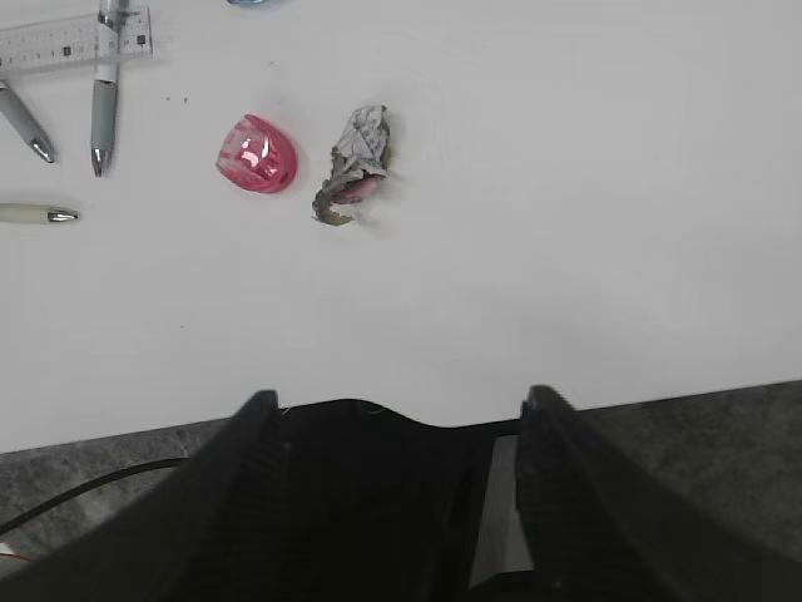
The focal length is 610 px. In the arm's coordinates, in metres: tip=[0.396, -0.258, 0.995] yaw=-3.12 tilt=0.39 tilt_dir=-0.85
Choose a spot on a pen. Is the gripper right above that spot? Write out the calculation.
Pen: pixel (13, 107)
Going straight down, the gripper lands at: (493, 275)
Offset right in the image: about -0.293 m
Offset up in the image: about 0.096 m
Image right, in the arm's axes = (cos(yaw), sin(yaw)) = (cos(-3.12), sin(-3.12)) = (-1.000, -0.022)
Image up, in the arm's axes = (-sin(yaw), cos(yaw)) = (0.022, -1.000)
Move = offset right * image right + offset up * image up = -0.293 * (-1.000, -0.022) + 0.096 * (0.022, -1.000) = (0.295, -0.090) m
Target = tip + move = (0.396, -0.258) + (0.295, -0.090) = (0.691, -0.348) m
Distance to move = sqrt(0.295^2 + (-0.090)^2) = 0.308 m
Lined up (within 0.02 m)? 0.308 >= 0.02, so no
